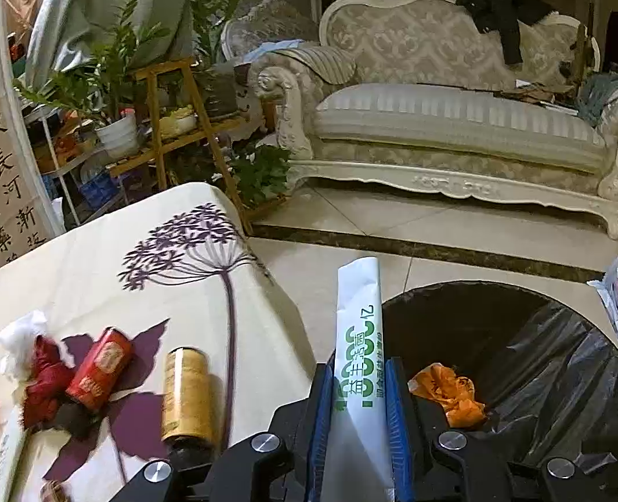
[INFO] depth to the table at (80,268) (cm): 30
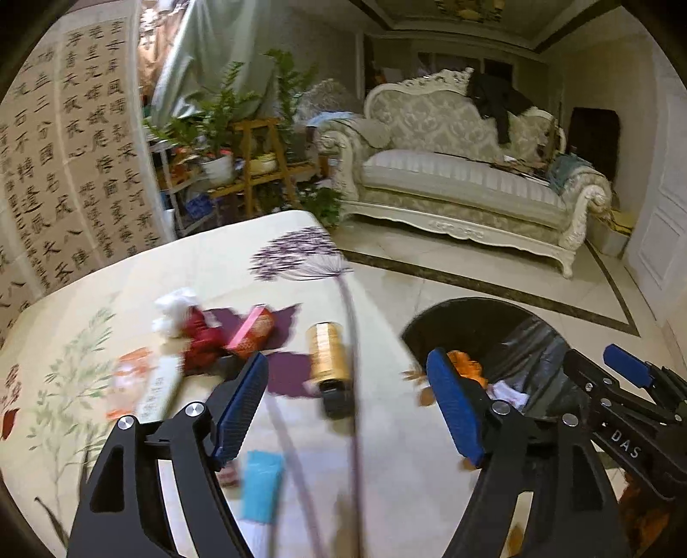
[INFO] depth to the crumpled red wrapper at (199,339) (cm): 18
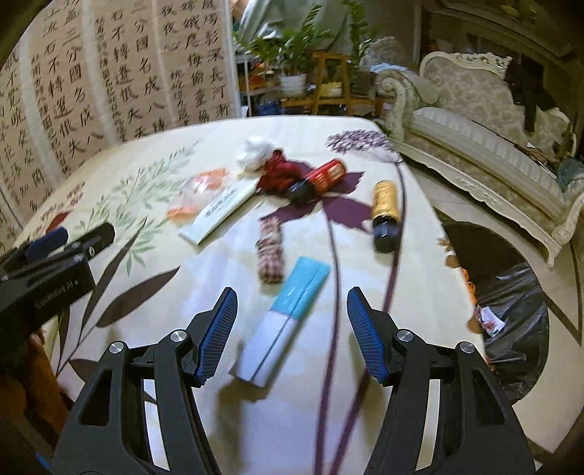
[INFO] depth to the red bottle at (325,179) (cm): 21
